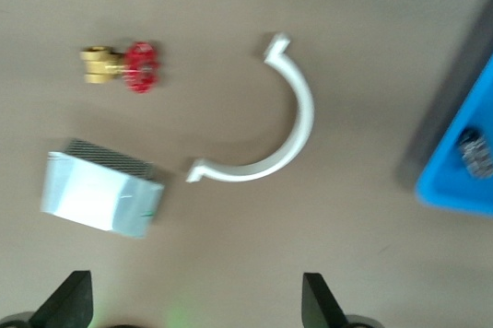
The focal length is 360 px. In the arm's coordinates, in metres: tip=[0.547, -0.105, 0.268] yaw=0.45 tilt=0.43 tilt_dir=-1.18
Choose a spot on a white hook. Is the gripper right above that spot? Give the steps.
White hook: at (275, 56)
Spot straight below the gripper: (215, 92)
Error right in the picture ≈ 0.062 m
Error up in the picture ≈ 0.046 m
Picture right, in the arm's axes = (cos(yaw), sin(yaw)) = (cos(0.45), sin(0.45)) = (0.900, 0.435)
Picture up, in the arm's axes = (-sin(yaw), cos(yaw)) = (-0.435, 0.900)
Move = error right × picture right + error up × picture up = 0.062 × (0.900, 0.435) + 0.046 × (-0.435, 0.900) = (0.036, 0.068) m
Goal = tip + move = (0.547, -0.105) + (0.036, 0.068) = (0.583, -0.037) m
Distance to move = √(0.036² + 0.068²) = 0.077 m
Lined up (within 0.02 m)? 0.077 ≥ 0.02, so no
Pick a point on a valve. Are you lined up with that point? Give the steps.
Valve: at (137, 65)
Spot straight below the gripper: (215, 92)
Error right in the picture ≈ -0.073 m
Error up in the picture ≈ 0.043 m
Picture right, in the arm's axes = (cos(yaw), sin(yaw)) = (cos(0.45), sin(0.45)) = (0.900, 0.435)
Picture up, in the arm's axes = (-sin(yaw), cos(yaw)) = (-0.435, 0.900)
Move = error right × picture right + error up × picture up = -0.073 × (0.900, 0.435) + 0.043 × (-0.435, 0.900) = (-0.084, 0.007) m
Goal = tip + move = (0.547, -0.105) + (-0.084, 0.007) = (0.463, -0.098) m
Distance to move = √((-0.084)² + 0.007²) = 0.084 m
Lined up (within 0.02 m)? 0.084 ≥ 0.02, so no
